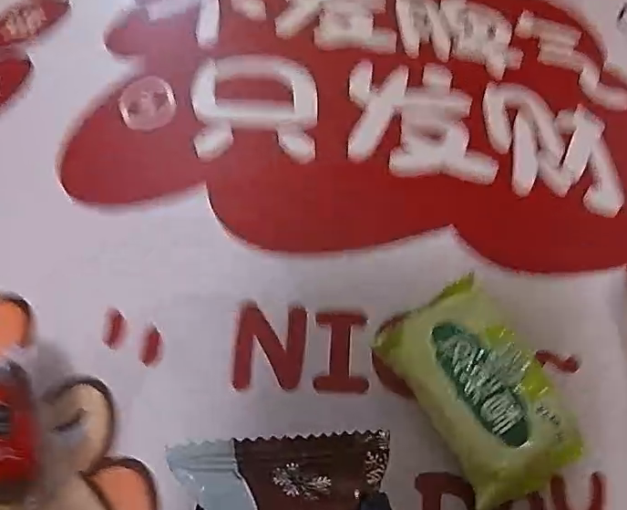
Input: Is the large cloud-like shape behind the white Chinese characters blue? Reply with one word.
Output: Red
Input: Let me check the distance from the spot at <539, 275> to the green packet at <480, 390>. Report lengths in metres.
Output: around 0.072 metres
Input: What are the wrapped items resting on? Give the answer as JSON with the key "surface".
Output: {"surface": "white printed mat or sheet with lettering and cartoon art"}
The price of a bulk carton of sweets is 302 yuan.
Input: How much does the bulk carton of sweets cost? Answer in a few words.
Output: 302 yuan
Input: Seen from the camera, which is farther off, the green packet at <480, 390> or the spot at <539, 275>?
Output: the spot at <539, 275>
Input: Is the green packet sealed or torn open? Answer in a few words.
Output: It is sealed
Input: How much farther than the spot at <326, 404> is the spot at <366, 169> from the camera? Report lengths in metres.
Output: around 0.059 metres
